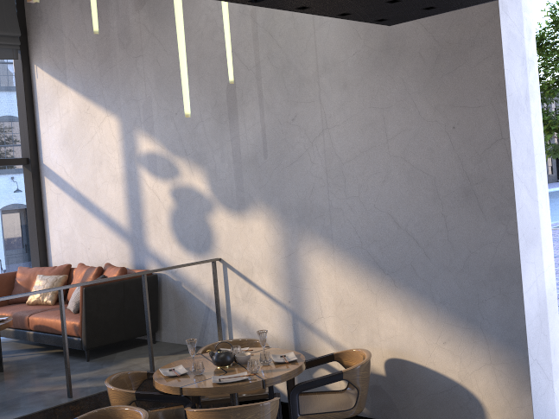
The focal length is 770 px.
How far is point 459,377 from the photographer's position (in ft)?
17.7

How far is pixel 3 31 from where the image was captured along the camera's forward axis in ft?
29.4

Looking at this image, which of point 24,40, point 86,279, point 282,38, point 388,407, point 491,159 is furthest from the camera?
point 24,40

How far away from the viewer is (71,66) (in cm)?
861

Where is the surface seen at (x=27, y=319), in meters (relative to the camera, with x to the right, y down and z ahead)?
(-2.54, 1.10, 7.95)

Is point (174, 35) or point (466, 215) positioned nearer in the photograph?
point (466, 215)

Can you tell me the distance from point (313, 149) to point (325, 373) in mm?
1834

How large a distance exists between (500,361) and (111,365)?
3.52m

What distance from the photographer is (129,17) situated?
25.5 feet

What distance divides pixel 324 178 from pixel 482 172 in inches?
56.4

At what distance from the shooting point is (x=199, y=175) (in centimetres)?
722

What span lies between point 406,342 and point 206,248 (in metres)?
2.33

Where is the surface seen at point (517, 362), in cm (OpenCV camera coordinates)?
(159, 102, 507)

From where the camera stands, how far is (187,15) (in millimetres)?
7144

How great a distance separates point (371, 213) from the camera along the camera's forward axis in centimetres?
582

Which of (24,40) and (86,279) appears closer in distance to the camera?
(86,279)

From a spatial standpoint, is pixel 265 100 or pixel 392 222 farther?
pixel 265 100

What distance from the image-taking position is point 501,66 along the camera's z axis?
494 centimetres

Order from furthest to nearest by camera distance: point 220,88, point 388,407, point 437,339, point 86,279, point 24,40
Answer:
point 24,40 → point 86,279 → point 220,88 → point 388,407 → point 437,339

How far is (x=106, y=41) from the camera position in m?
8.09

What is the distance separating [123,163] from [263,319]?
242cm

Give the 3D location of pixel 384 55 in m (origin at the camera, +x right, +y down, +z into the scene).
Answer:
(0.78, -1.14, 5.60)

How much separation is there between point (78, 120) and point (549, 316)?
5569 mm
